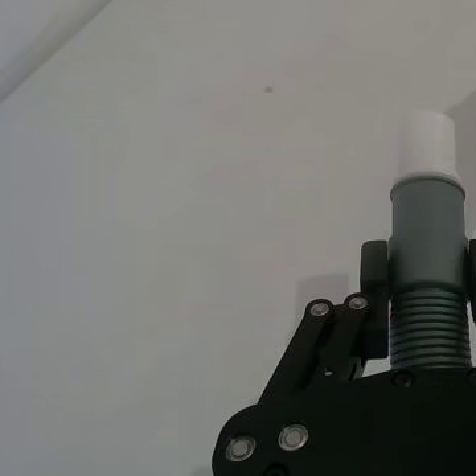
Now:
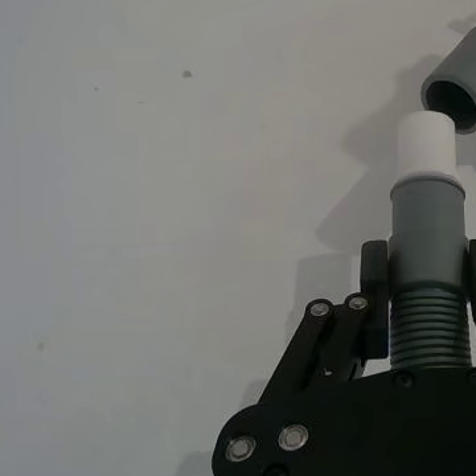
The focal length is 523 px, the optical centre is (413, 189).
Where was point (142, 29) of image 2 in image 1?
[228, 53]
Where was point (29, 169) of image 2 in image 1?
[139, 182]
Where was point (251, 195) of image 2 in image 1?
[329, 202]
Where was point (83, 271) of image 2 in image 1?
[186, 272]
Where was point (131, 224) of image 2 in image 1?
[225, 229]
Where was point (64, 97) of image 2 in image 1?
[164, 117]
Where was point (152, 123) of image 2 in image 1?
[240, 138]
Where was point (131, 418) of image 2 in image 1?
[230, 402]
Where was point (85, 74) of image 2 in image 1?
[181, 96]
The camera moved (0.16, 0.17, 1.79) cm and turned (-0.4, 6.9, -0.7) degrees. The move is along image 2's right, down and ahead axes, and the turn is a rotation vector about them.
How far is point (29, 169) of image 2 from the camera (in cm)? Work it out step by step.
Same point in image 1: (139, 182)
Lens distortion: too large to triangulate
Depth by eye ≈ 28.4 cm
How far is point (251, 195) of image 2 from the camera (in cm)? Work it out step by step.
Same point in image 1: (329, 202)
Lens distortion: small
With the camera's turn undone = (329, 202) rotated by (0.4, -6.9, 0.7) degrees = (263, 197)
Shift in x = 263 − 251 = 12 px
Pixels from centre = 263 − 413 = -150 px
Depth = (focal length × move right − pixels from centre × move ahead) ÷ shift = (523 × 0.16 − (-150) × 1.79) ÷ 12 = (83.68 − (-268.5)) ÷ 12 = 352.18 ÷ 12 = 29.3 cm
